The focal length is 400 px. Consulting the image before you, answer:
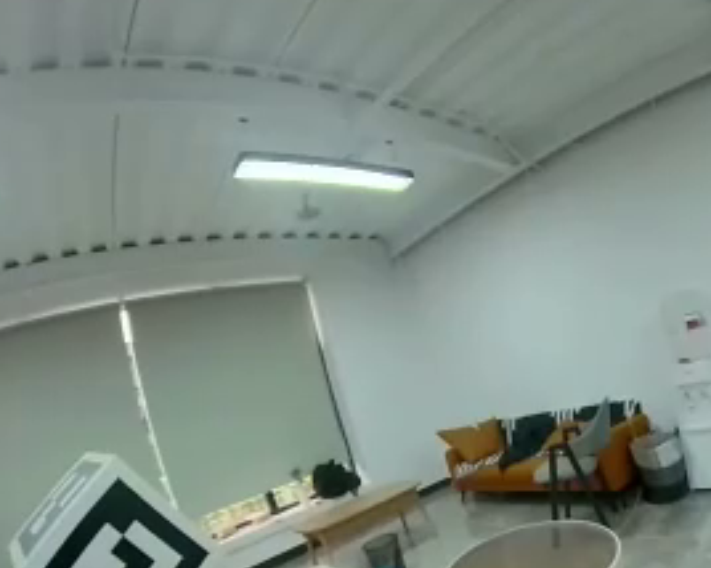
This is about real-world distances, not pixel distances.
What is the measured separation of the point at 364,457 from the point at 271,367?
123.5 centimetres

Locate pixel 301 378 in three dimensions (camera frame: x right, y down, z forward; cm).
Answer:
(-53.9, 86.3, 396.6)

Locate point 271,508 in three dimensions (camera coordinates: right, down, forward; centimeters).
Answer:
(-86.5, 189.0, 337.3)

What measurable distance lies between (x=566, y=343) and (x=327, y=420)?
2369 millimetres

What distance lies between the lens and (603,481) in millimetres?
1871

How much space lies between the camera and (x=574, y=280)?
2866 millimetres

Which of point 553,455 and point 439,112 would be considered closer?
point 553,455

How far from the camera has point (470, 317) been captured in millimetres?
3786

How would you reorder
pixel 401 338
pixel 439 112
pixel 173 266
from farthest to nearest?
pixel 401 338, pixel 173 266, pixel 439 112

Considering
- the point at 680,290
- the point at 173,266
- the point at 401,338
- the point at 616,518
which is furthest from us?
the point at 401,338

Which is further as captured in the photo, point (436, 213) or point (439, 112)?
point (436, 213)

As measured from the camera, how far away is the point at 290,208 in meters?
3.720

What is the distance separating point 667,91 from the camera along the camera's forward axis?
7.127 ft

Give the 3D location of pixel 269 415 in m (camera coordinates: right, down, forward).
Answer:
(-0.825, 1.132, 3.716)

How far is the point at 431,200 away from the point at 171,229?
7.350 feet

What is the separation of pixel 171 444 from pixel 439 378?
258.8 cm

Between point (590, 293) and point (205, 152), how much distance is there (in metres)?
2.772

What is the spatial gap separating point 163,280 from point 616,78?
3.724 metres

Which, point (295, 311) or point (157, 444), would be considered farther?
point (295, 311)

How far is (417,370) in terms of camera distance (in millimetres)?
4364

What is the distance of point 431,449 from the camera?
4090 millimetres

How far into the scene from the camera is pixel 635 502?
180.2cm

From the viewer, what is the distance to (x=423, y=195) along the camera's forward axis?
12.785 feet
